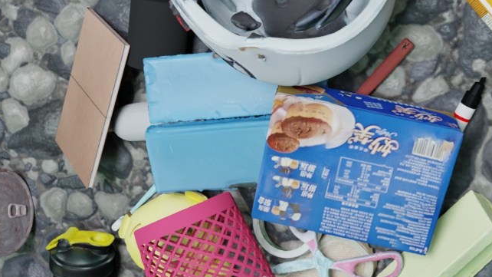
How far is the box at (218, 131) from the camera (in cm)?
85.7
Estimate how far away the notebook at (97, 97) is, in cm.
96.5
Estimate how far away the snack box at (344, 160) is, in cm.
79.5
